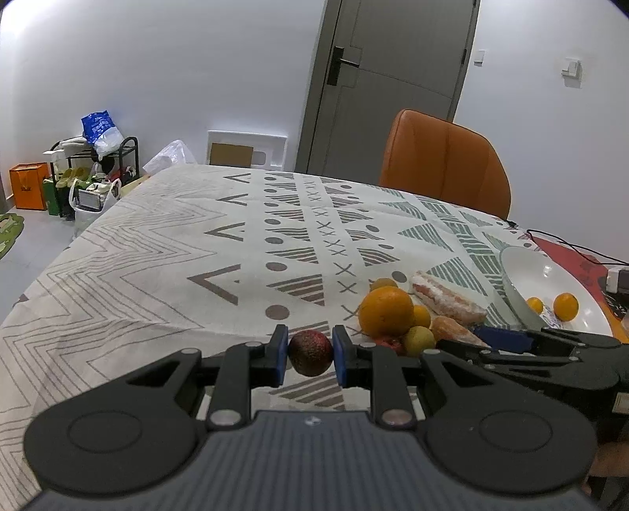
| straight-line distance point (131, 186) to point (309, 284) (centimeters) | 159 |
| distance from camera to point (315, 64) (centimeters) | 131 |
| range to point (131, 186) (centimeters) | 139 |
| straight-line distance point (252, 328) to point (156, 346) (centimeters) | 7 |
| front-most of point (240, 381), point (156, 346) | point (240, 381) |
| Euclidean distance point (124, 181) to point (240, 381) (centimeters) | 179 |
